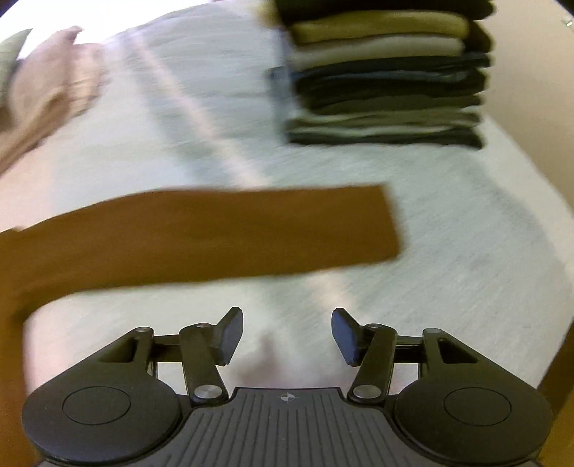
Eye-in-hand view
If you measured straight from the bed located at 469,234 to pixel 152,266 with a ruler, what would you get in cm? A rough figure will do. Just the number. 36
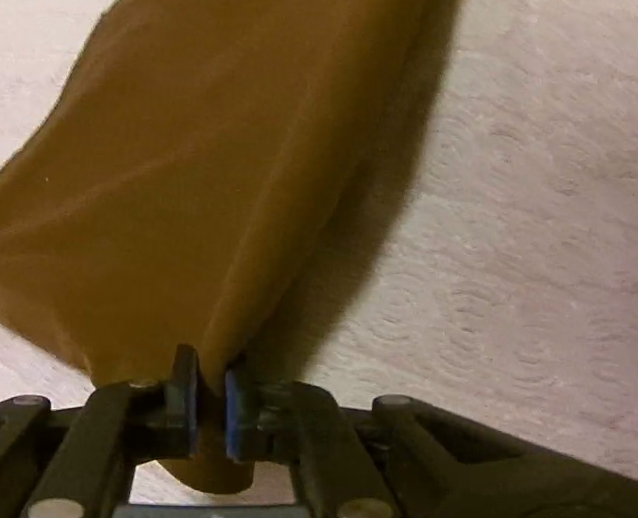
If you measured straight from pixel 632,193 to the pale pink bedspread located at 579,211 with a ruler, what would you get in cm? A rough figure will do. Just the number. 3
